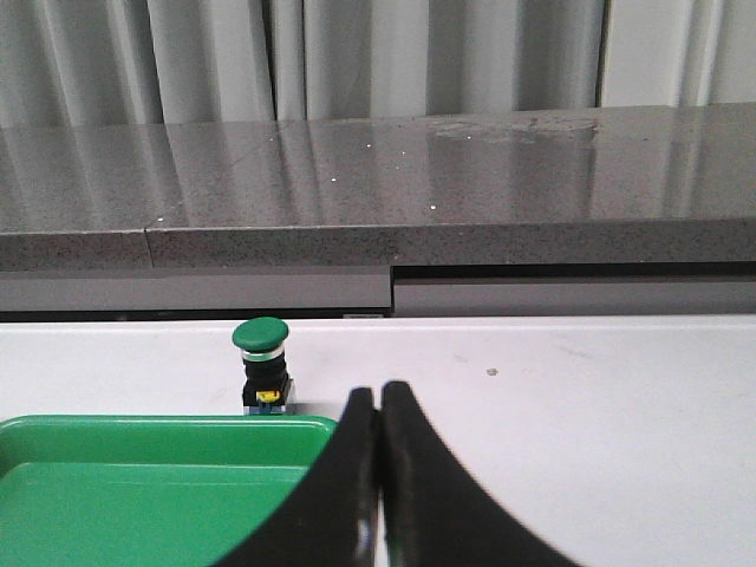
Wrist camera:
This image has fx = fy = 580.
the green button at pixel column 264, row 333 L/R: left
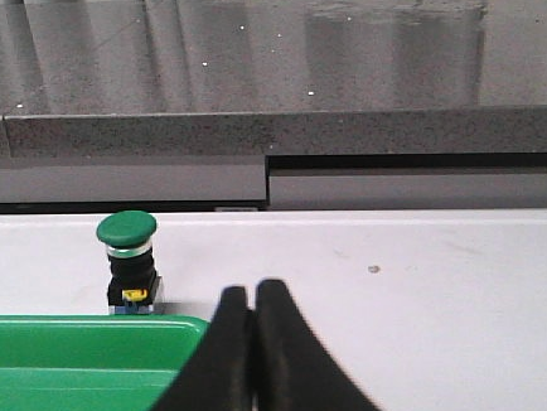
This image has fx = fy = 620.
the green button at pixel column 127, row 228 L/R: left
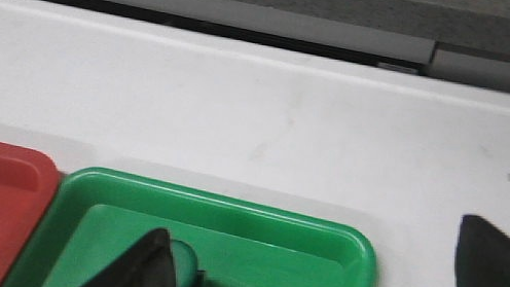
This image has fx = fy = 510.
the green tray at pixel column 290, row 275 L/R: left
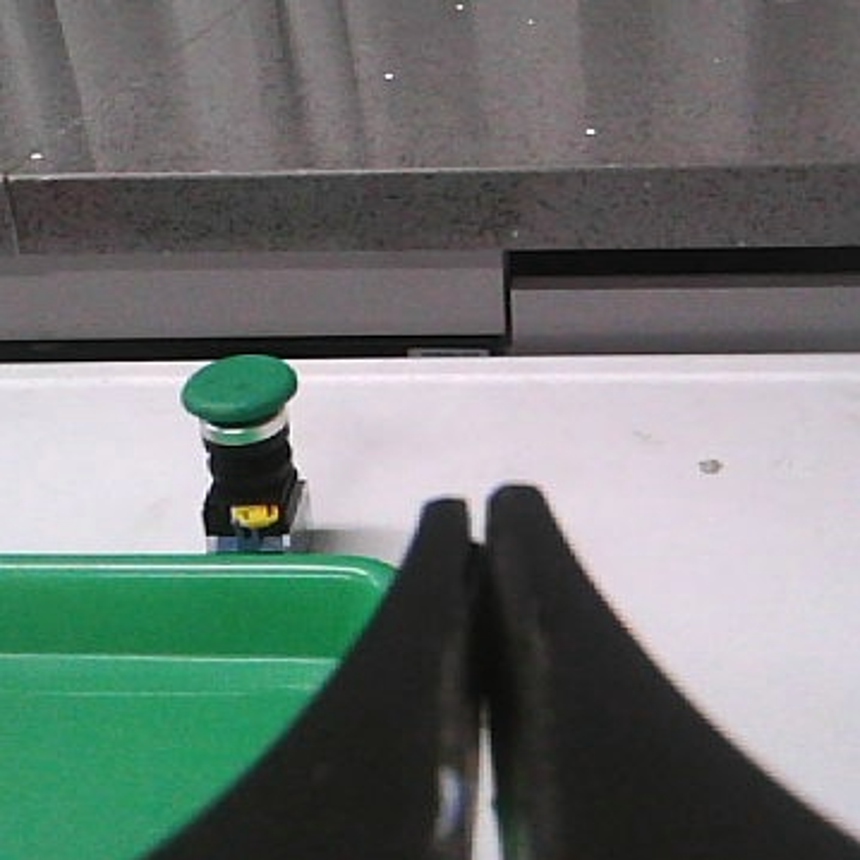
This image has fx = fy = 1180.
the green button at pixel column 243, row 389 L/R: left
